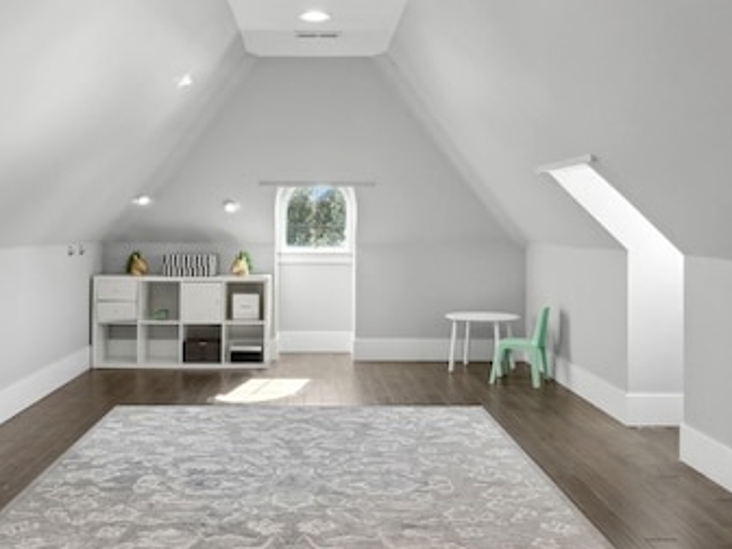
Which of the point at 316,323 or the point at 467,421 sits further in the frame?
the point at 316,323

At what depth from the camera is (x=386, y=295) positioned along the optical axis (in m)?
8.43

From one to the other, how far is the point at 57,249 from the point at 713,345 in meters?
4.80

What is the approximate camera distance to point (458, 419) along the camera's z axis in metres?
5.81

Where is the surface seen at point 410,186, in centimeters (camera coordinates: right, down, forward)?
(41, -83, 823)

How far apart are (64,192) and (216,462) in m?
2.27

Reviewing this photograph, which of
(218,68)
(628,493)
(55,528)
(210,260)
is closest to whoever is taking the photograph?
(55,528)

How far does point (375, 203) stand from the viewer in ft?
27.2

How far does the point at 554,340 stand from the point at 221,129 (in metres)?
3.49

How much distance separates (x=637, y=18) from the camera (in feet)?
10.3

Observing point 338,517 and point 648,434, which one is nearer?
point 338,517

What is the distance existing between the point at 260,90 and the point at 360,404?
3.04m

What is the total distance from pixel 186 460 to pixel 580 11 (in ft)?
9.69

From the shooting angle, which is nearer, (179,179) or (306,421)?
(306,421)

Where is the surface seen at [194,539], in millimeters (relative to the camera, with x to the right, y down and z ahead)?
(-674, 1035, 3452)

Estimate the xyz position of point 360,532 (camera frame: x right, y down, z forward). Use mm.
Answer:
(-27, 1031, 3571)

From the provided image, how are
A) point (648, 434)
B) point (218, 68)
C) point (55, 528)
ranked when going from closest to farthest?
point (55, 528) < point (648, 434) < point (218, 68)

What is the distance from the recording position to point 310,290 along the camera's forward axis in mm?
8936

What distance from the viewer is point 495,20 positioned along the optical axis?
4374 millimetres

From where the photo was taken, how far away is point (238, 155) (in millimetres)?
8062

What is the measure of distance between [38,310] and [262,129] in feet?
8.86

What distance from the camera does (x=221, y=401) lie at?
6375 millimetres

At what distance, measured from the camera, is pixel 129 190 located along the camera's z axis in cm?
732
